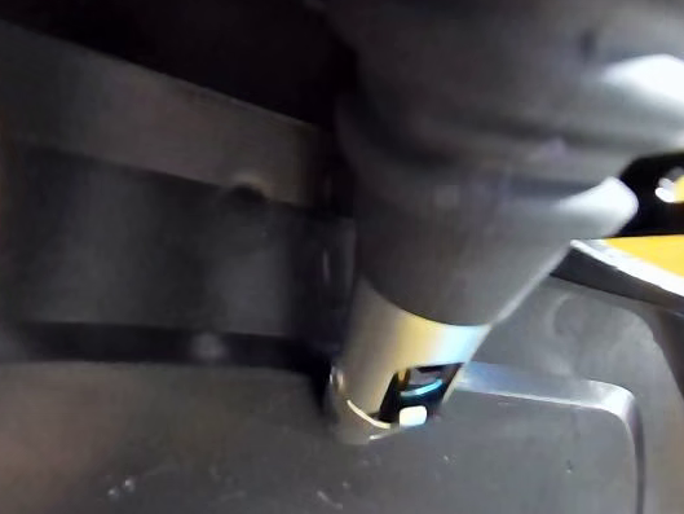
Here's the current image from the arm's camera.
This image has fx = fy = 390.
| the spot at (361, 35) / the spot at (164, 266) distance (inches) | 3 |
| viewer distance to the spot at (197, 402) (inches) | 5 |
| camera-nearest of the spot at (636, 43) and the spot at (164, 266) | spot at (636, 43) |
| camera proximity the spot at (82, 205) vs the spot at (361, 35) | spot at (361, 35) |
